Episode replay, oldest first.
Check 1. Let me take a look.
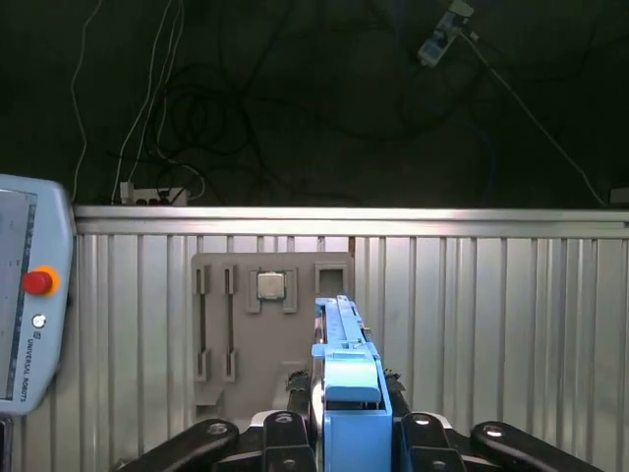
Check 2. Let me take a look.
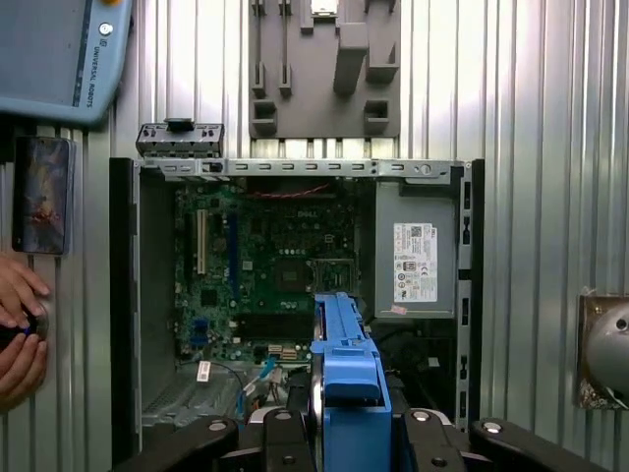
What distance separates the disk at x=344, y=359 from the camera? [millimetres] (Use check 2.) The disk at x=344, y=359 sits 132 mm from the camera.
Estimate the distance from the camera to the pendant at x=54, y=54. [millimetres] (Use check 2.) Along the camera's viewing axis, the pendant at x=54, y=54 is 511 mm out.
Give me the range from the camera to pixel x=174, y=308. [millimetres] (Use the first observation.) Looking through the camera, pixel x=174, y=308 is about 512 mm away.
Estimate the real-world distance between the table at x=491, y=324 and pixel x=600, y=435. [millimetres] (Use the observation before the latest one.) The distance of the table at x=491, y=324 from pixel x=600, y=435 is about 208 mm.
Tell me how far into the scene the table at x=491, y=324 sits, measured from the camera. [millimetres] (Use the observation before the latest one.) Looking through the camera, the table at x=491, y=324 is about 509 mm away.
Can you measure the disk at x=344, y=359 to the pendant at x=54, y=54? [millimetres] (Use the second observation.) Between the disk at x=344, y=359 and the pendant at x=54, y=54, the distance is 594 mm.
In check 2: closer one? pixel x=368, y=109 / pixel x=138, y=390 In the comparison between pixel x=368, y=109 and pixel x=138, y=390, the closer to the camera is pixel x=138, y=390.
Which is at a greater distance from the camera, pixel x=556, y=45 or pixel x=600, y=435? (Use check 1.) Of pixel x=556, y=45 and pixel x=600, y=435, the more remote from the camera is pixel x=556, y=45.
